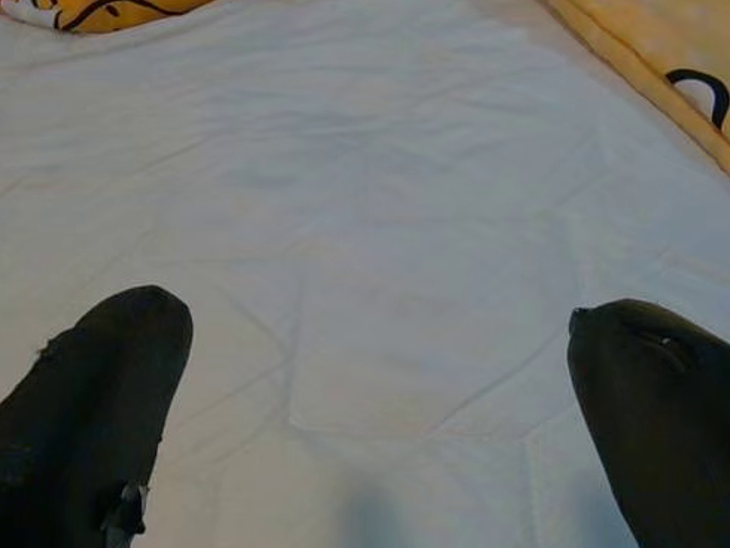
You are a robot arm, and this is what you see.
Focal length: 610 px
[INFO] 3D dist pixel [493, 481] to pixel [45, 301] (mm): 262
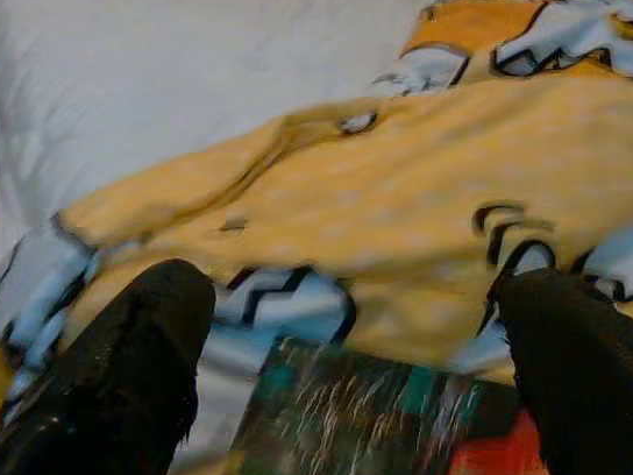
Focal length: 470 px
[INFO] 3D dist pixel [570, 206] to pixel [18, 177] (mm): 508
